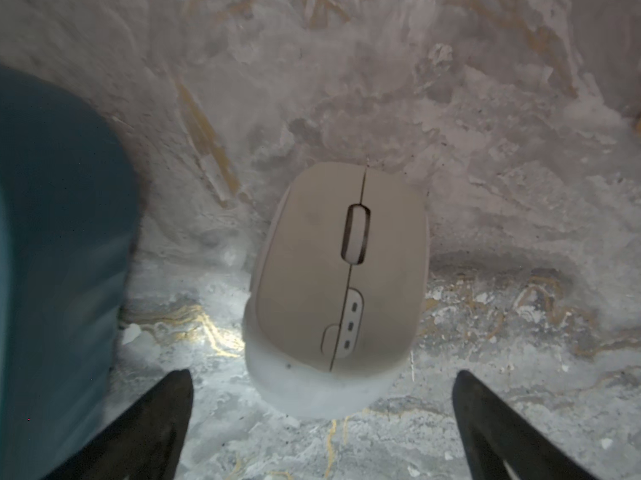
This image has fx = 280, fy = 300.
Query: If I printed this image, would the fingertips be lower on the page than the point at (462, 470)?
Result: No.
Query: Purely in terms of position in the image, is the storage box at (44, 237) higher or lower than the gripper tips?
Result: The storage box at (44, 237) is higher in the image.
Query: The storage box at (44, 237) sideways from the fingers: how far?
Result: 7.3 cm to the left to line up with the storage box at (44, 237).
